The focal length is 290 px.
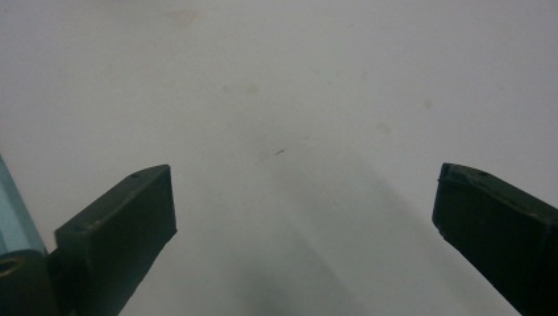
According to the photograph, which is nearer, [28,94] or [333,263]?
[333,263]

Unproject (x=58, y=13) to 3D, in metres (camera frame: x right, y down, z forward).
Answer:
(-0.162, -0.106, 0.210)

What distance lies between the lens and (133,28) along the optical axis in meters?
0.209

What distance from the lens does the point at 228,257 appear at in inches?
5.31

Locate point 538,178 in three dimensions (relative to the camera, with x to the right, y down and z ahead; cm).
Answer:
(15.7, 1.2, 17.1)

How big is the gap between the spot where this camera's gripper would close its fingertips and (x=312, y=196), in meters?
0.044

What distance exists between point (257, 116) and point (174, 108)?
5.1 cm

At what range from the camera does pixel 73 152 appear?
15.5 cm

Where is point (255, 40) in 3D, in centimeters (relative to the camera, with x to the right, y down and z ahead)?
(-1.7, -8.8, 21.3)

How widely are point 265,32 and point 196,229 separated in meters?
0.156

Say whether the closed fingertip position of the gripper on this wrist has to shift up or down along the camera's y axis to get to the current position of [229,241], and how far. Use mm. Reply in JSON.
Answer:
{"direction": "down", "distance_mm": 34}

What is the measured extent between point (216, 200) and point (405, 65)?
169 millimetres

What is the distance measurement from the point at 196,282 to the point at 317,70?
0.153 metres

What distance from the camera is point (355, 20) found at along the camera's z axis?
236 millimetres

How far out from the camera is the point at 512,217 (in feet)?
0.226

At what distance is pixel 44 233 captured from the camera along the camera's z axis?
13.3 centimetres

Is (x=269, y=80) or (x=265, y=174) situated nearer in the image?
(x=265, y=174)

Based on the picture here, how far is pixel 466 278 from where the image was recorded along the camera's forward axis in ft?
0.456

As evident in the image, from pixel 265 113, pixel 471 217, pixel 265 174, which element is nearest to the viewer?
pixel 471 217

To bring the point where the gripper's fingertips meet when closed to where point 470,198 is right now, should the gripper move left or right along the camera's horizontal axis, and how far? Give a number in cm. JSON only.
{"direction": "right", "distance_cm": 4.5}

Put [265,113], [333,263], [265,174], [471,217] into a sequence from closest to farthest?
1. [471,217]
2. [333,263]
3. [265,174]
4. [265,113]

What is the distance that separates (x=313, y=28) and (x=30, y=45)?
200mm

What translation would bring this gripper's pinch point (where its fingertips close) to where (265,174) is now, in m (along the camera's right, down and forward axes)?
(-0.016, 0.003, 0.045)

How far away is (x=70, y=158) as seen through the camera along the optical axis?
0.153 metres

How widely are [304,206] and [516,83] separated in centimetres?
19.3

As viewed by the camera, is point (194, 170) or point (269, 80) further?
point (269, 80)

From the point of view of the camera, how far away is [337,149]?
6.68 inches
